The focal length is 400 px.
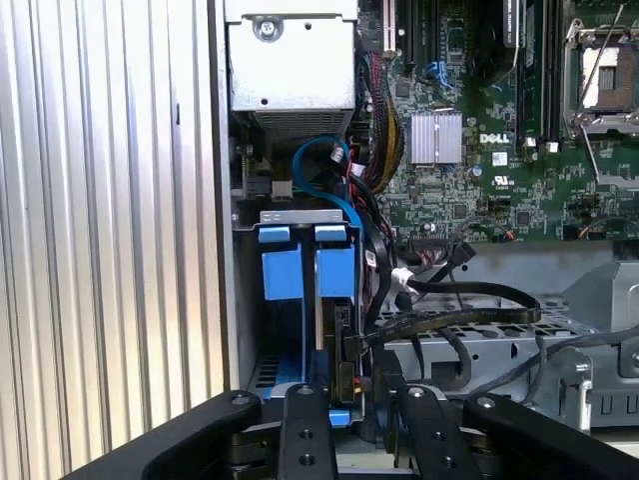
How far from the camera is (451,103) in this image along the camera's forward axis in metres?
0.34

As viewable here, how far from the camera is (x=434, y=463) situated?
0.261 ft

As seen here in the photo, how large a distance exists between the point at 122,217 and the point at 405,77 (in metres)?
0.28

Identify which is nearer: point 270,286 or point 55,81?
point 270,286

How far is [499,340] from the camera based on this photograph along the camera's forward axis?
28.2 centimetres

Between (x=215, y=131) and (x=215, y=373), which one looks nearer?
(x=215, y=131)

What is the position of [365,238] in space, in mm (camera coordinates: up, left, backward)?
(4, -30, -260)

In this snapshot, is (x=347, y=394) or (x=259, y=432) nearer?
(x=259, y=432)

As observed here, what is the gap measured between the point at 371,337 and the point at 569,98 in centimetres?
29.0

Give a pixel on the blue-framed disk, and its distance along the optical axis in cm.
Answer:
(333, 275), 21.4 cm

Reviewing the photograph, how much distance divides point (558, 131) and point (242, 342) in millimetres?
316

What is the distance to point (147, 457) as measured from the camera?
8.2cm

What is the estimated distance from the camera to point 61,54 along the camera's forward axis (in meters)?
0.35

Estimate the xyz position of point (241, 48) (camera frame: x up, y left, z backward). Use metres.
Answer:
(0.097, 0.039, -0.194)

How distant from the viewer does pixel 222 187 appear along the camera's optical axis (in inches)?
7.69

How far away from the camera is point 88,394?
372mm

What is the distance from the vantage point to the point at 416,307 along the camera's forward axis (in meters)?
0.37

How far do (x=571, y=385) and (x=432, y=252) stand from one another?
147 millimetres
